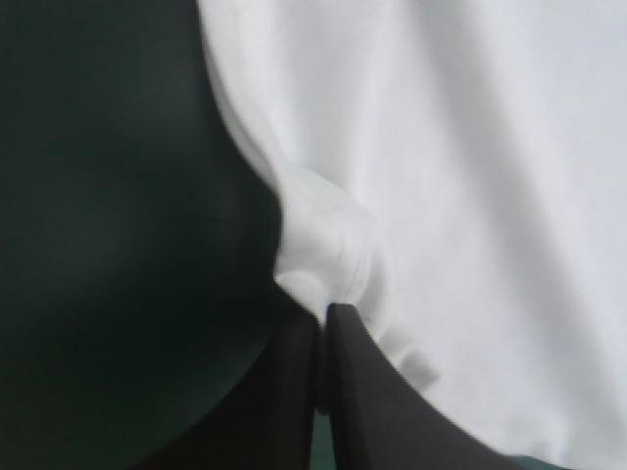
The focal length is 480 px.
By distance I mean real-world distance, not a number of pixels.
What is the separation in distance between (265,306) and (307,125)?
0.170ft

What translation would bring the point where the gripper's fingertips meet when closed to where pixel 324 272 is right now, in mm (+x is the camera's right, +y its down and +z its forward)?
(2, -15, 11)

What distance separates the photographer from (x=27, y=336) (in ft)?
0.400

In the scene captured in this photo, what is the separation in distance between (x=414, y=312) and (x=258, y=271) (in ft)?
0.170

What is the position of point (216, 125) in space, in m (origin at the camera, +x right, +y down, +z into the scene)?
(-0.025, -0.022, 0.126)

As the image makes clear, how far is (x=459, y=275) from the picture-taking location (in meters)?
0.153

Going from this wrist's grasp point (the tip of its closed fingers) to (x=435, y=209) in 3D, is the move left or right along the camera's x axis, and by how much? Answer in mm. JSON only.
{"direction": "right", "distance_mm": 36}

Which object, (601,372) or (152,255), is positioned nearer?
(152,255)

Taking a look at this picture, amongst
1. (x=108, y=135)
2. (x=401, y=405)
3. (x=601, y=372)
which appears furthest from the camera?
(x=601, y=372)

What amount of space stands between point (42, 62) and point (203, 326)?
77 millimetres

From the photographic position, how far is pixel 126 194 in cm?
12.4

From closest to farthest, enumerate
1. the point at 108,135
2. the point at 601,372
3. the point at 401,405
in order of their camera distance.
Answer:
the point at 401,405, the point at 108,135, the point at 601,372

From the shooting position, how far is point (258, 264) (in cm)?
13.4

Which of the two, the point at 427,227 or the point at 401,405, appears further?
the point at 427,227

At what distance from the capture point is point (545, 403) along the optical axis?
0.556 ft

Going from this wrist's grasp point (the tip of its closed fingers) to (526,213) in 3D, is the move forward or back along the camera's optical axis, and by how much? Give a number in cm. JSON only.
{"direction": "forward", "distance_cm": 3.0}

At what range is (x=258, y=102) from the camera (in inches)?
4.95

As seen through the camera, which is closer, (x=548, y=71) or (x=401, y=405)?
(x=401, y=405)

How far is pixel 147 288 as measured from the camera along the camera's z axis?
0.127 metres

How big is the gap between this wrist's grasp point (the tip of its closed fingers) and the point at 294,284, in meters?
0.017

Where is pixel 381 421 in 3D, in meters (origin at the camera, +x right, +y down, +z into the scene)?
(0.010, 0.031, 0.071)

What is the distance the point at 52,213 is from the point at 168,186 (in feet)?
0.093

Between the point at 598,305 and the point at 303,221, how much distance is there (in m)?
0.108

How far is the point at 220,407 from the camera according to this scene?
0.248ft

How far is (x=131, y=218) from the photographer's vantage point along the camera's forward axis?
125 millimetres

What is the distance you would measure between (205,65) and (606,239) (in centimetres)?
14.1

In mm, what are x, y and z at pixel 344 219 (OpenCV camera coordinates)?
(9, 2, 134)
